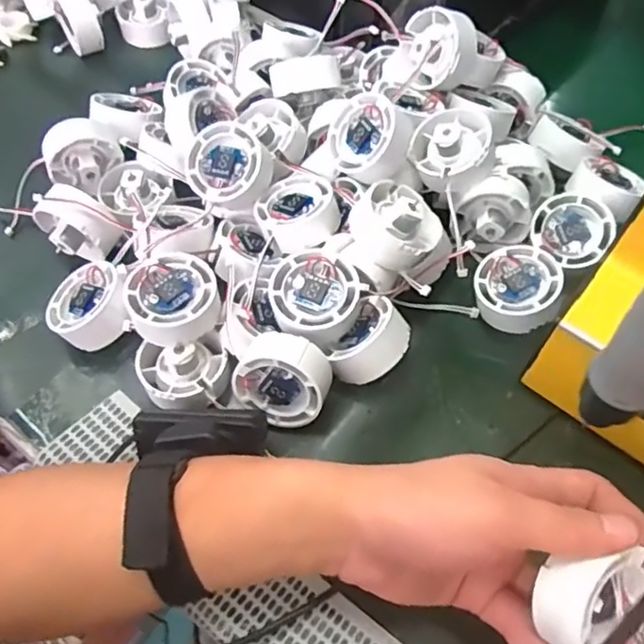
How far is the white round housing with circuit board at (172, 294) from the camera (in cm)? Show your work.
Opposite edges: (123, 298), (220, 298)
True span ≈ 6.0 cm
Apparent span = 220 − 123 = 97 px
Focal length ≈ 600 px
Distance from the camera = focal length × true span ÷ apparent span = 600 × 6.0 ÷ 97 = 37.1 cm
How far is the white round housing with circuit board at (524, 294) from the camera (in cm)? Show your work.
Opposite edges: (473, 288), (563, 288)
True span ≈ 6.0 cm
Apparent span = 563 − 473 = 90 px
Distance from the camera = focal length × true span ÷ apparent span = 600 × 6.0 ÷ 90 = 40.0 cm
